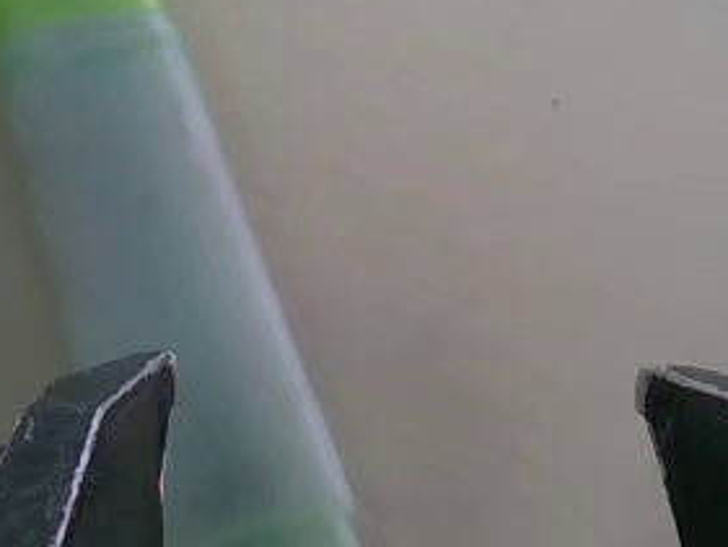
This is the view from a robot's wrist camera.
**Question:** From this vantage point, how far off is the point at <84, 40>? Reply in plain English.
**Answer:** About 0.142 meters.

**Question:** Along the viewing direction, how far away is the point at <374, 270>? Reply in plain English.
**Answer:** Looks like 0.143 meters.

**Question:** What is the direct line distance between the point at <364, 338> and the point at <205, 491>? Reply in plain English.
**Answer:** ~0.032 meters

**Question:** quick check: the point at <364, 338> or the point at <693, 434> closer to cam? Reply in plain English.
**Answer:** Looks like the point at <693, 434>.

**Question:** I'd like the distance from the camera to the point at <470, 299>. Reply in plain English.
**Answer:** Depth: 0.143 meters.

